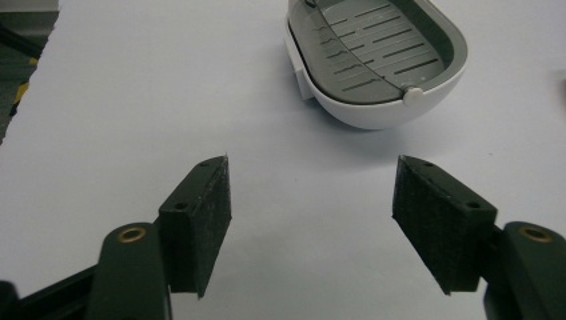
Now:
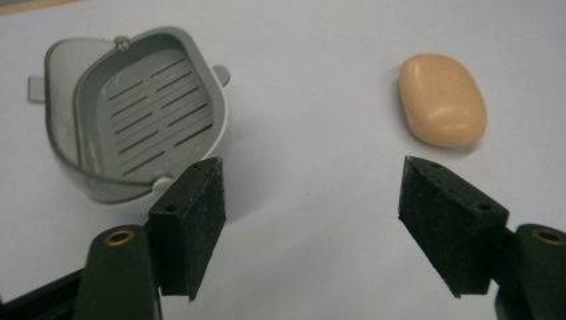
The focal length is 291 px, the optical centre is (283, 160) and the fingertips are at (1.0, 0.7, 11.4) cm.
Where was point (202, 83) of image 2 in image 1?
[418, 26]
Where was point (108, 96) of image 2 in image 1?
[316, 26]
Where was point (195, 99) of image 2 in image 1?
[410, 38]
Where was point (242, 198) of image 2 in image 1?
[429, 142]
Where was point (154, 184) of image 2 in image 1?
[407, 91]
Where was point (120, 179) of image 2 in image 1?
[341, 92]
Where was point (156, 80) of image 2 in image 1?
[363, 20]
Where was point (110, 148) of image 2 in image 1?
[324, 68]
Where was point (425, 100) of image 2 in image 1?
out of view
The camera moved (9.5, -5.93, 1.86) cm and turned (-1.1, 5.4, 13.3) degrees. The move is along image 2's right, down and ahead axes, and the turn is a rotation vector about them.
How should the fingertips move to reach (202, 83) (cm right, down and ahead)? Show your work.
Match in image 1: (418, 26)
Lens distortion: small
Without the rotation = (418, 26) rotated by (1.1, -5.4, -13.3) degrees = (354, 0)
Parallax in x = 354 − 202 = 152 px
Pixels from centre = 354 − 283 = 71 px
Depth = (focal length × move right − pixels from centre × move ahead) ÷ parallax = (291 × 9.5 − 71 × 1.86) ÷ 152 = (2764.5 − 132.06) ÷ 152 = 2632.44 ÷ 152 = 17.3 cm
Right of the camera = (x − centre x) × depth ÷ focal length = (202 − 283) × 17.3 ÷ 291 = -4.8 cm
Down from the camera = (y − centre y) × depth ÷ focal length = (83 − 160) × 17.3 ÷ 291 = -4.6 cm
From the fingertips = (right, down, depth) − fingertips = (-4.8, -4.6, 17.3) − (1.0, 0.7, 11.4) = (-5.8, -5.3, 5.9) cm
Would closing now pinch that exact spot? no
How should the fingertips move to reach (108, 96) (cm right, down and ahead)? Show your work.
Match in image 1: (316, 26)
Lens distortion: small
Without the rotation = (316, 26) rotated by (1.1, -5.4, -13.3) degrees = (256, 19)
Parallax in x = 256 − 108 = 148 px
Pixels from centre = 256 − 283 = -27 px
Depth = (focal length × move right − pixels from centre × move ahead) ÷ parallax = (291 × 9.5 − (-27) × 1.86) ÷ 148 = (2764.5 − (-50.22)) ÷ 148 = 2814.72 ÷ 148 = 19.0 cm
Right of the camera = (x − centre x) × depth ÷ focal length = (108 − 283) × 19.0 ÷ 291 = -11.4 cm
Down from the camera = (y − centre y) × depth ÷ focal length = (96 − 160) × 19.0 ÷ 291 = -4.2 cm
From the fingertips = (right, down, depth) − fingertips = (-11.4, -4.2, 19.0) − (1.0, 0.7, 11.4) = (-12.4, -4.9, 7.6) cm
Would closing now pinch that exact spot? no
